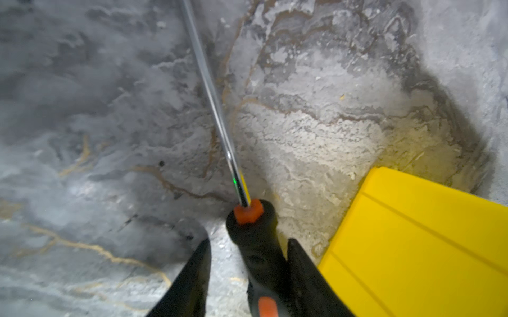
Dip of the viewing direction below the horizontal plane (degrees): 66
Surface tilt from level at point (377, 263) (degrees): 88
